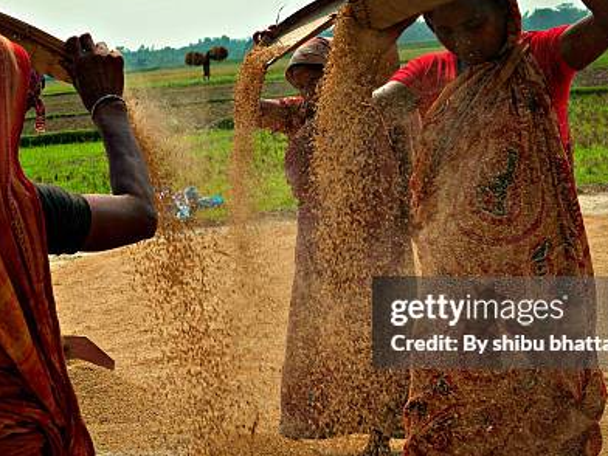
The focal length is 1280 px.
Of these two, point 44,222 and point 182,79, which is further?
point 182,79

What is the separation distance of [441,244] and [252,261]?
2578mm

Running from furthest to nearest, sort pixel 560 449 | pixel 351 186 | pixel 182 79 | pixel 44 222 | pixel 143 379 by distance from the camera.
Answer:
1. pixel 182 79
2. pixel 143 379
3. pixel 351 186
4. pixel 560 449
5. pixel 44 222

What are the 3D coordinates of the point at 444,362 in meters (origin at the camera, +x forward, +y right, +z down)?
(3.86, 0.42, 0.41)

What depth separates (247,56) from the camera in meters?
5.46

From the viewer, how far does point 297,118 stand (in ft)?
19.7

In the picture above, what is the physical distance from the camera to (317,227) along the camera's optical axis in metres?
5.82

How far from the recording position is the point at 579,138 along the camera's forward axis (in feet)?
74.3

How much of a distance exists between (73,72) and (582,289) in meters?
1.81

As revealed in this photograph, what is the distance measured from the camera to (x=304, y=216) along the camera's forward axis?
5879 mm

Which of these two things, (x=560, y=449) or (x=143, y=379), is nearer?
(x=560, y=449)

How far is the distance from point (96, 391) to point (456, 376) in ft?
12.7

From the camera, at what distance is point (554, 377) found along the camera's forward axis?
3.81 m

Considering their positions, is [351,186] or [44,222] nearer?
[44,222]

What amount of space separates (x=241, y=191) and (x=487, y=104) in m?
2.46

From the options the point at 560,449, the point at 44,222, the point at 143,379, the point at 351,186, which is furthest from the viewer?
the point at 143,379

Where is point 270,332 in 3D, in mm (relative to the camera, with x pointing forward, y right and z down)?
(7994, -209, 656)

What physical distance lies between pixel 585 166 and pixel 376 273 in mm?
13251

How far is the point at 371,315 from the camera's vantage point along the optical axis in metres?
5.71

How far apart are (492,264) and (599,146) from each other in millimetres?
17909

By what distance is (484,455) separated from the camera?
3.84 metres

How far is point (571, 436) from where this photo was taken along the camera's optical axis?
3812 mm

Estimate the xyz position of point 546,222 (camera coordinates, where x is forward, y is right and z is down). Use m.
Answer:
(3.85, 0.73, -0.02)
